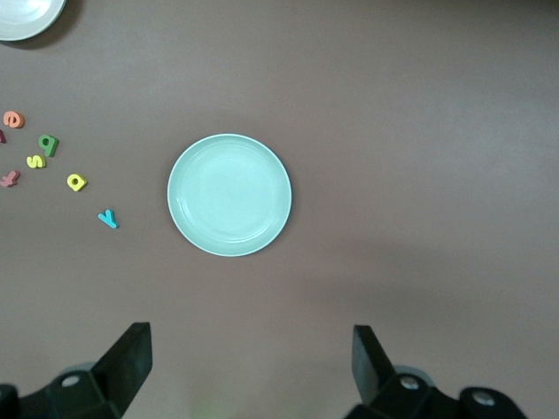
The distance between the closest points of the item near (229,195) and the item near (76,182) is 142 millimeters.
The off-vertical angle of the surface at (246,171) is 87 deg.
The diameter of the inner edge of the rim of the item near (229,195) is 188 millimeters.
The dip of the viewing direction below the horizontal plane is 79 deg.
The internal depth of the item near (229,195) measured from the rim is 18 millimeters.
